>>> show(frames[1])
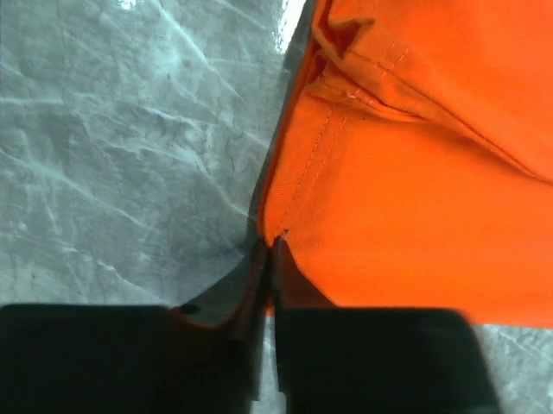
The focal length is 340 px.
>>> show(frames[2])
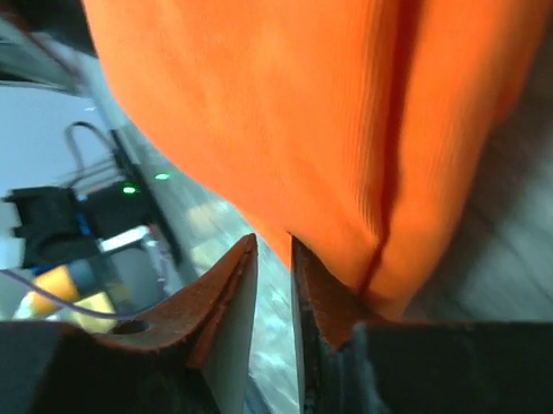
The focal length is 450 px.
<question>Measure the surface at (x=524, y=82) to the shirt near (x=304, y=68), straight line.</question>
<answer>Roughly 4.3 centimeters</answer>
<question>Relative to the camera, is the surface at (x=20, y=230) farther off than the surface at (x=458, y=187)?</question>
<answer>Yes</answer>
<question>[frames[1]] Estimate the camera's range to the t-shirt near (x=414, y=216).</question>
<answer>Roughly 16.2 centimeters</answer>
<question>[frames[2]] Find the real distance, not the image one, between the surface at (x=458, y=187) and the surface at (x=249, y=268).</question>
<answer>Roughly 6.3 centimeters</answer>
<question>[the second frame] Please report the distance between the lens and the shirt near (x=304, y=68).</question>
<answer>Roughly 9.0 centimeters</answer>
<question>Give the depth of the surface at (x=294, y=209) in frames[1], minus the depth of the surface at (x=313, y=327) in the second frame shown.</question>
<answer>6.8 centimeters</answer>
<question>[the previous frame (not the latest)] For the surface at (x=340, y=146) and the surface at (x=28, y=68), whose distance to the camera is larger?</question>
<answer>The surface at (x=340, y=146)</answer>
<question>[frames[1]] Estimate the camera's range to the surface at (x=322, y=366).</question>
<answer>Roughly 3.0 centimeters</answer>
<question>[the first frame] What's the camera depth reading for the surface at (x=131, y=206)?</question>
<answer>Roughly 13.3 centimeters</answer>
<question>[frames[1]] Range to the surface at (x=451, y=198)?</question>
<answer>Roughly 16.3 centimeters</answer>
